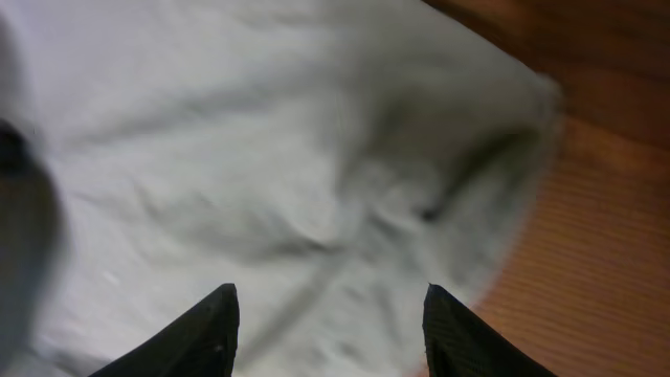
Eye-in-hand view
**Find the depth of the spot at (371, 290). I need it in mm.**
196 mm.

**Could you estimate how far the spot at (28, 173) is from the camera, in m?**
0.207 m.

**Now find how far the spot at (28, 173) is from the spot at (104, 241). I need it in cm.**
6.2 cm.

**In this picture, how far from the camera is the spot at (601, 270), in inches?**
7.1 in.

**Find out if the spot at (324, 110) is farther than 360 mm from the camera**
No.

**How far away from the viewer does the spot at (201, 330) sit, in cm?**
7.5 cm.

